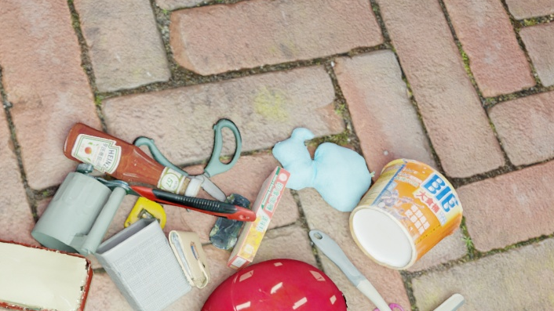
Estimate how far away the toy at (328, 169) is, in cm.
116.1
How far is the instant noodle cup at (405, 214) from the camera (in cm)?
110.6
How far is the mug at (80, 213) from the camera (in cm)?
101.1
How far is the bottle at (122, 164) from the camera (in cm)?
106.6
